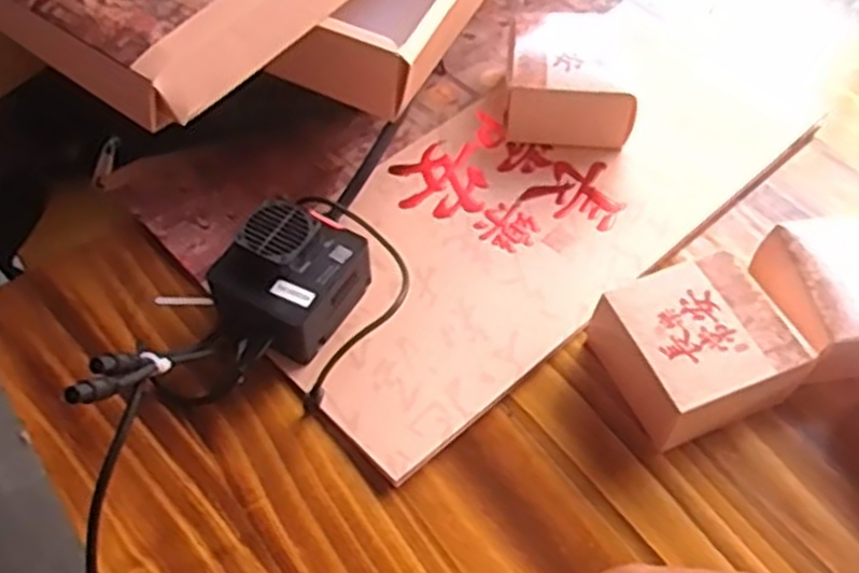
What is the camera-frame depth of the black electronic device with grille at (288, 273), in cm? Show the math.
Edges: (319, 217), (229, 336)
True span parallel to the image plane ≈ 8.9 cm
Span in the image = √((319 − 229)² + (336 − 217)²) = 149 px
Focal length ≈ 830 px
Distance from the camera = focal length × true span / span in the image = 830 × 8.9 / 149 = 49.6 cm
